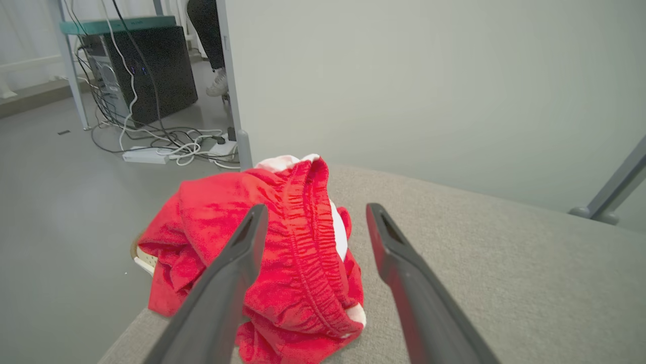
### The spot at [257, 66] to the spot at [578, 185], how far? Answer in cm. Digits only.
85.4

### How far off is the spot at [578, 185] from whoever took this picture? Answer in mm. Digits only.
560

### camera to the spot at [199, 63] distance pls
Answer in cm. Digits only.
241.3

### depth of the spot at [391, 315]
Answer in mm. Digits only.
208

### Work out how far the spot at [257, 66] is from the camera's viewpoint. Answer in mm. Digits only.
669

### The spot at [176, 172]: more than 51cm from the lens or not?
yes

